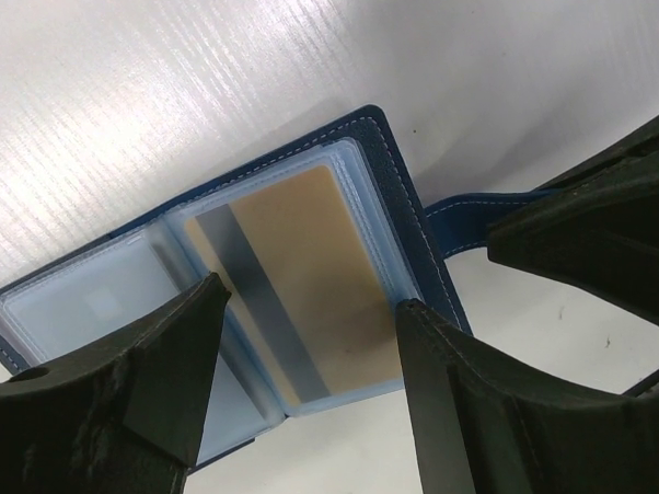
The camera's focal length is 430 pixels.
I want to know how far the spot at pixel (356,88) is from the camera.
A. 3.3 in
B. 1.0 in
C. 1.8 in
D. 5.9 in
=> D
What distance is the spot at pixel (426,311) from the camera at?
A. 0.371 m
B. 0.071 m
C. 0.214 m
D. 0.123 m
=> D
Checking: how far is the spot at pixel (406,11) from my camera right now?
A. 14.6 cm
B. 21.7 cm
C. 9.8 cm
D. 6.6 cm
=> A
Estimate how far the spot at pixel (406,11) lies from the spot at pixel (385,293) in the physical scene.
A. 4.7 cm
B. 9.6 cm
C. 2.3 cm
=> B
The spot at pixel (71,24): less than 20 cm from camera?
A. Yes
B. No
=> A
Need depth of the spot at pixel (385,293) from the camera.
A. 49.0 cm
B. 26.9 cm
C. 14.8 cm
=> C
